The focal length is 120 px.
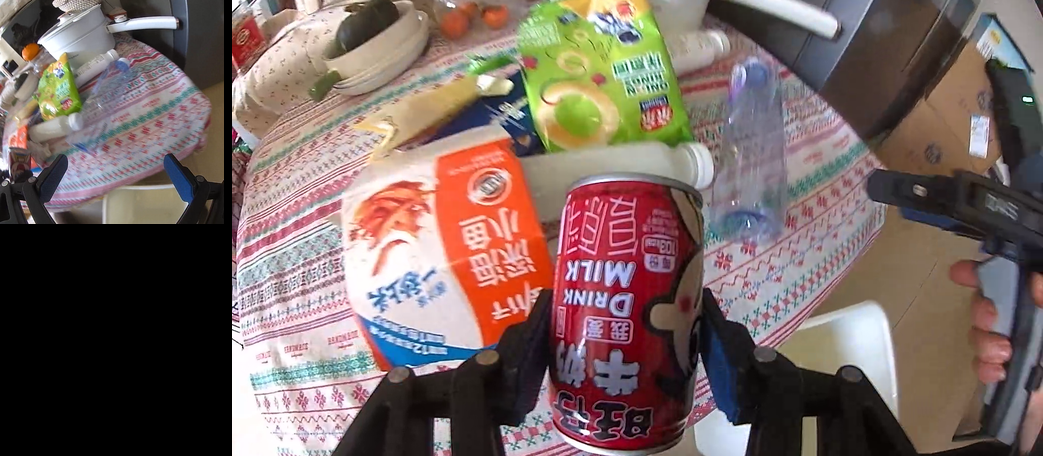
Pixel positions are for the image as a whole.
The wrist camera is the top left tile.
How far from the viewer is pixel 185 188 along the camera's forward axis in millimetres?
57

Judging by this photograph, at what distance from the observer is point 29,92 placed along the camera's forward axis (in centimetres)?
43.3

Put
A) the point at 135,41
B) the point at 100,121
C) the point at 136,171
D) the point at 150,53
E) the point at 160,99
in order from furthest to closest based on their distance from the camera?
the point at 135,41, the point at 150,53, the point at 100,121, the point at 160,99, the point at 136,171

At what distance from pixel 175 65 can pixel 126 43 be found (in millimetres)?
202

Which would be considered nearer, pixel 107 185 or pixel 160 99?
pixel 107 185

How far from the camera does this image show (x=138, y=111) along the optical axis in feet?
0.745

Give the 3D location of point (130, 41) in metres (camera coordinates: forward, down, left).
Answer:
(0.366, -0.265, -0.064)

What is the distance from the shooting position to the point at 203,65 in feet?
1.026

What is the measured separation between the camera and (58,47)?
26.0 centimetres

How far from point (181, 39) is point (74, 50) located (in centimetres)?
31.9

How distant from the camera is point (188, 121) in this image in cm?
17.0

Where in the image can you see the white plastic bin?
(141, 209)

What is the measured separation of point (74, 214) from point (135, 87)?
67.7cm

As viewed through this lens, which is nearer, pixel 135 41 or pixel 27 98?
pixel 135 41

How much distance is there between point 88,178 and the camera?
199mm

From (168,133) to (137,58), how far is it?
0.225 metres

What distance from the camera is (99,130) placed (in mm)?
241

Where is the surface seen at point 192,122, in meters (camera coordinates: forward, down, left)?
(0.165, 0.016, -0.142)
